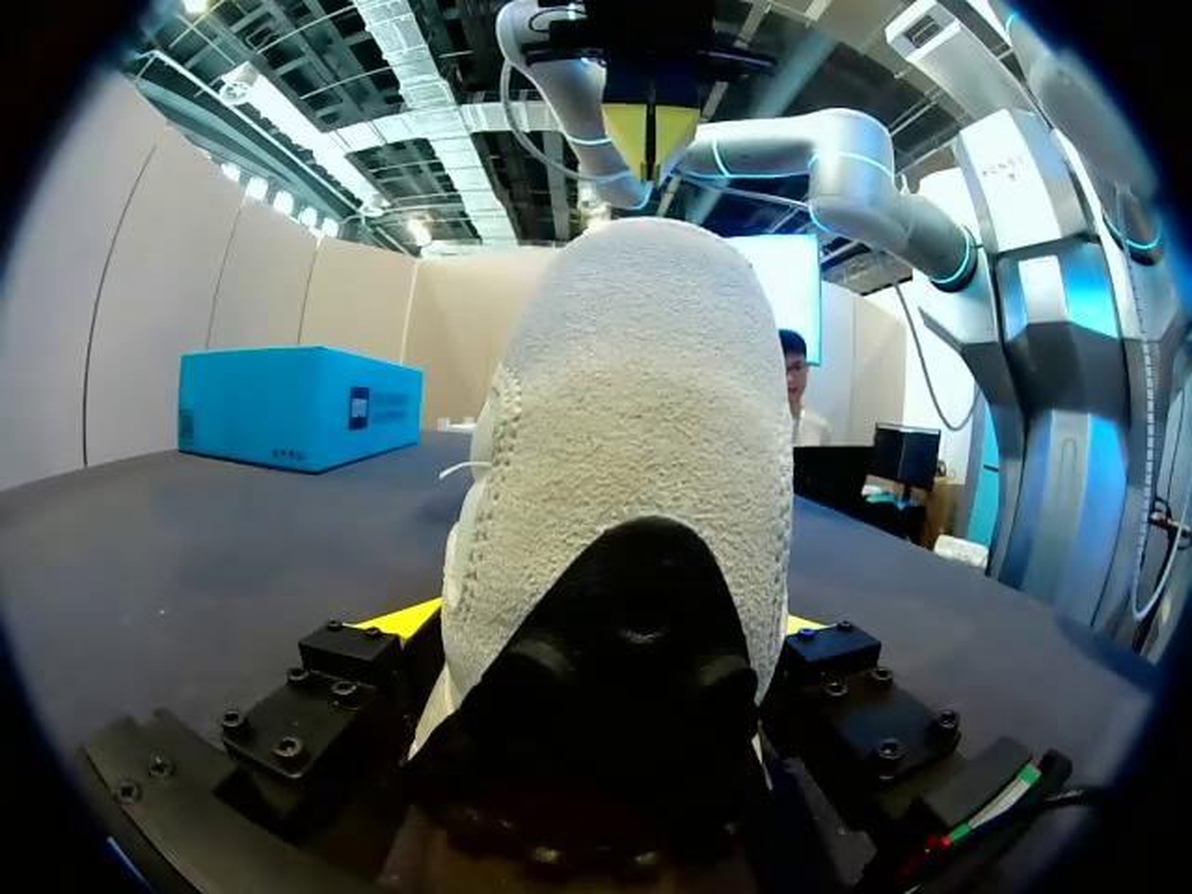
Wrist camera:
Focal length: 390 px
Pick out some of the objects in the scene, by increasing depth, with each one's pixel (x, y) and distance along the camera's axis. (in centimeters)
- blue box: [300, 408]; 34.7 cm
- black monitor: [831, 477]; 84.3 cm
- black monitor: [906, 455]; 187.6 cm

